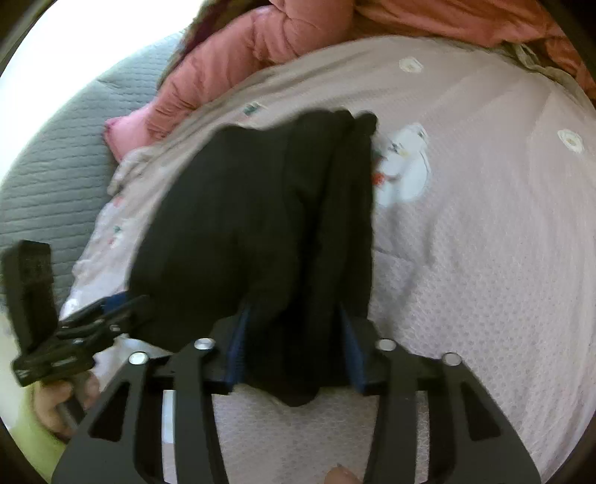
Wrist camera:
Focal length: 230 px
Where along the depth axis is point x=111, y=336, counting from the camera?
0.110 m or so.

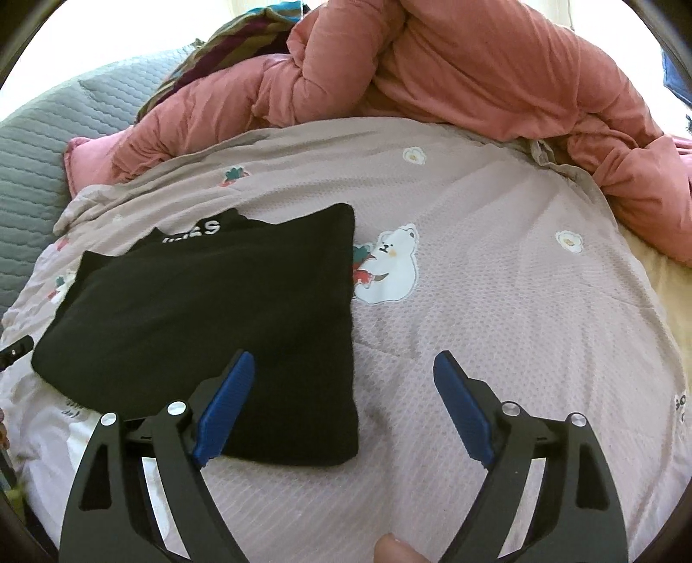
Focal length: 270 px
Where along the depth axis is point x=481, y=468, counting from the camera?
0.101 m or so.

